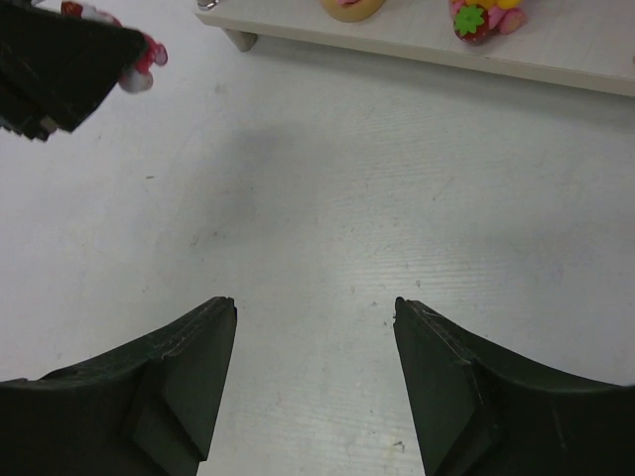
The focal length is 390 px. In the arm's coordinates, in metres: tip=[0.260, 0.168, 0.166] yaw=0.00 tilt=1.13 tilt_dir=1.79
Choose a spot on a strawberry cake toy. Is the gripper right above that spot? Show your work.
Strawberry cake toy: pixel (479, 19)
Where the gripper would land: (403, 303)
Gap right in the picture ≈ 0.072 m
Gap up in the picture ≈ 0.160 m
Picture right, in the arm's axes = (cos(yaw), sin(yaw)) = (cos(0.00), sin(0.00)) = (1.000, 0.000)
Picture up, in the arm's axes = (-sin(yaw), cos(yaw)) = (0.000, 1.000)
Move = gap right × picture right + gap up × picture up = 0.072 × (1.000, 0.000) + 0.160 × (0.000, 1.000) = (0.072, 0.160) m
Goal = tip + move = (0.260, 0.168) + (0.072, 0.160) = (0.332, 0.328) m
Distance to move = √(0.072² + 0.160²) = 0.175 m
Lined up (within 0.02 m)? 0.175 ≥ 0.02, so no
